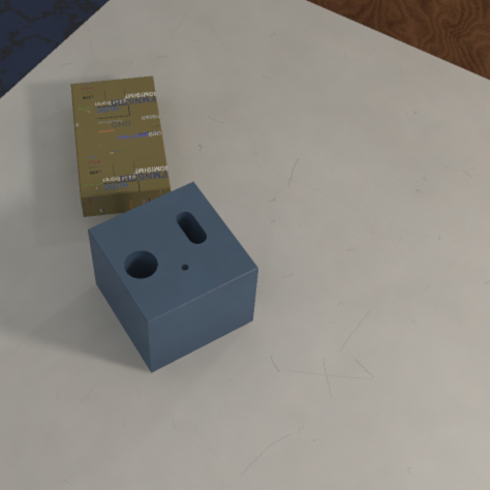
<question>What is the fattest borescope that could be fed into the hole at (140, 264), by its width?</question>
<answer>2.0cm.</answer>
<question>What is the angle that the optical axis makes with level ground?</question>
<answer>55 degrees.</answer>
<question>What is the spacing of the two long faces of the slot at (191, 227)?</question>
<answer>1.1cm.</answer>
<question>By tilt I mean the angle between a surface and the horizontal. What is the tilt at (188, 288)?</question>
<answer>0 degrees.</answer>
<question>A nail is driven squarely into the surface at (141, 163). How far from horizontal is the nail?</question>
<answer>90 degrees.</answer>
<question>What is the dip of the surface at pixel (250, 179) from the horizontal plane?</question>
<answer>0 degrees.</answer>
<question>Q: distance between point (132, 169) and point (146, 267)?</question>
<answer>9.5cm.</answer>
